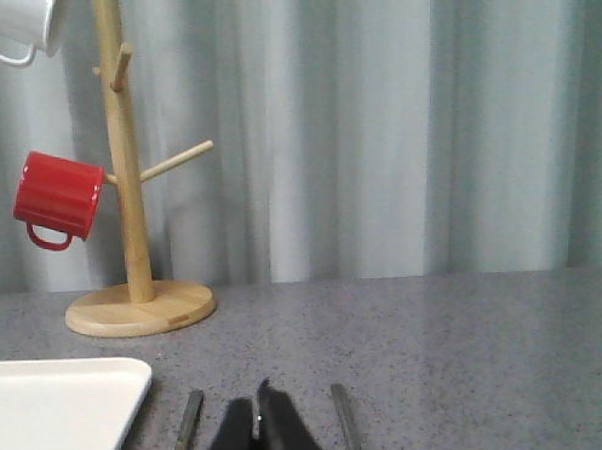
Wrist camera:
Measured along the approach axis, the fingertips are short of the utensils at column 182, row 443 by 0.202 m.
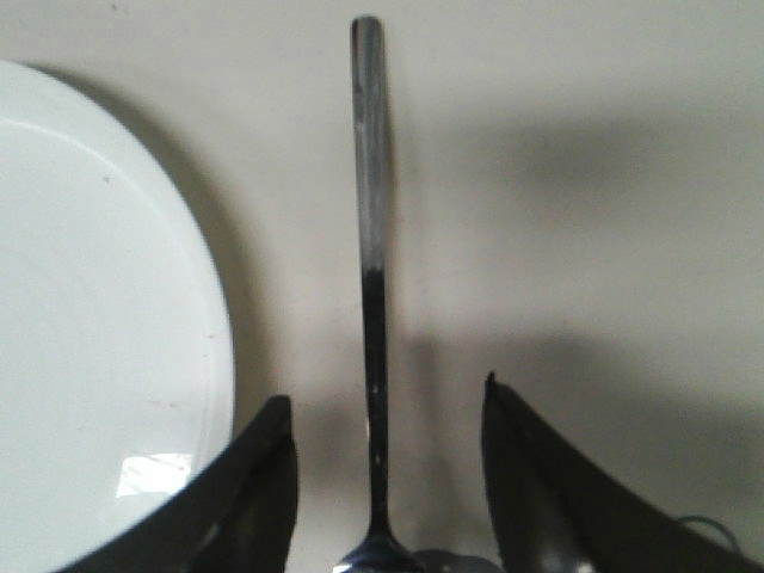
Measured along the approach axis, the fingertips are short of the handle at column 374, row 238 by 0.063 m.
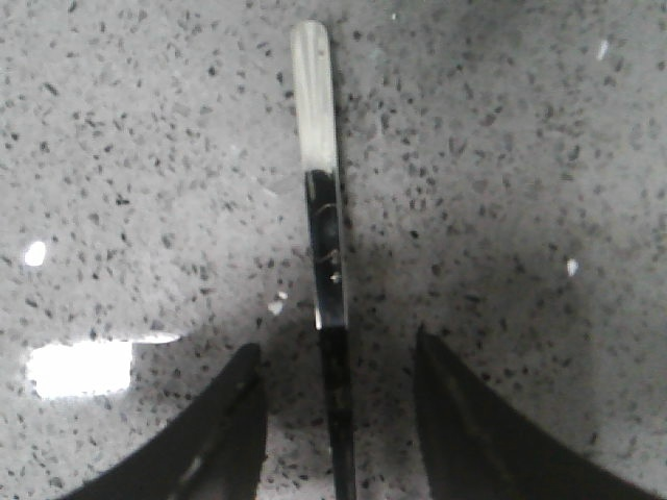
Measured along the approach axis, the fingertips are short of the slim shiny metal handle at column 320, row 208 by 0.017 m.
